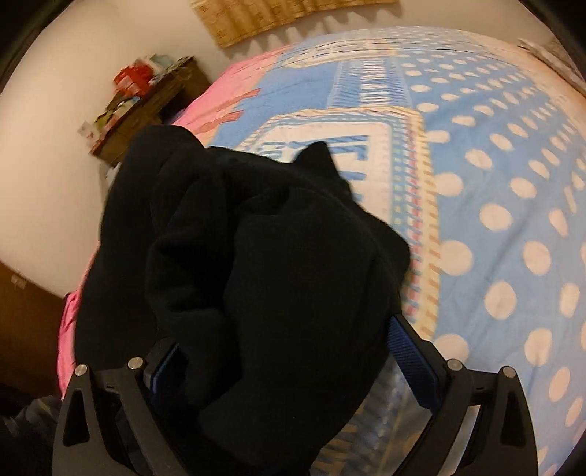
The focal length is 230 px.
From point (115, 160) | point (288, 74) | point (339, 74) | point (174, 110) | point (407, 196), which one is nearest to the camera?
point (407, 196)

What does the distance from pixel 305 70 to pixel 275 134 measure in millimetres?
309

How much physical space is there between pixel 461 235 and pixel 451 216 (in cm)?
2.1

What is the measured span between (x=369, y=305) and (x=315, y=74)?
0.537 m

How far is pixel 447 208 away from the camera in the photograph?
0.168 m

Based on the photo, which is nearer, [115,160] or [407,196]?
[407,196]

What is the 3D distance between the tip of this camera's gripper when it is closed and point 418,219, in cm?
13.3

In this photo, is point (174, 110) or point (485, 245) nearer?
point (485, 245)

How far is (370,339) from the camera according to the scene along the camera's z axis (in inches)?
4.03

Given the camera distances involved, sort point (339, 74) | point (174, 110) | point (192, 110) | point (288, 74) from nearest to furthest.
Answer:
point (339, 74)
point (288, 74)
point (192, 110)
point (174, 110)

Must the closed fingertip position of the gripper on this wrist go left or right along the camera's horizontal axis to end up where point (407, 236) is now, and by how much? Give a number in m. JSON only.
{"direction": "right", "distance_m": 0.093}

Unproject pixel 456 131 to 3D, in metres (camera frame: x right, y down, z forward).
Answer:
(0.197, -0.148, 0.197)

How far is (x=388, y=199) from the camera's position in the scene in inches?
7.83

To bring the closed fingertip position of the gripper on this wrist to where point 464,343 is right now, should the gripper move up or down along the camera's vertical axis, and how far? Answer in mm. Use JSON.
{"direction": "down", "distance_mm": 30}

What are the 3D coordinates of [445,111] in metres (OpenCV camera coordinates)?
(0.207, -0.195, 0.217)

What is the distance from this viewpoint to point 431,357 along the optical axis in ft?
0.228

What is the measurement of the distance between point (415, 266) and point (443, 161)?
0.126 m

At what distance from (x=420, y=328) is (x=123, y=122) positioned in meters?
1.832

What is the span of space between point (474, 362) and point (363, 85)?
430 millimetres

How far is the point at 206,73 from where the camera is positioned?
1.532 metres

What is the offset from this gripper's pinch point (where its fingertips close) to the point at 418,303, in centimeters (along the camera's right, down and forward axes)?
(9.0, 0.2, 1.9)

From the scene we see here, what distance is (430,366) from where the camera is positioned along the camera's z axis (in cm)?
6.5

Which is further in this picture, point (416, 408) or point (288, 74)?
point (288, 74)

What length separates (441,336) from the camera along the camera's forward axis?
0.130m

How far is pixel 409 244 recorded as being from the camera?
0.170 m

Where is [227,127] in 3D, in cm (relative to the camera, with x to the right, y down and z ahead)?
(-15.0, -27.0, 42.1)

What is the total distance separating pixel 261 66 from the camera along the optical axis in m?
0.629
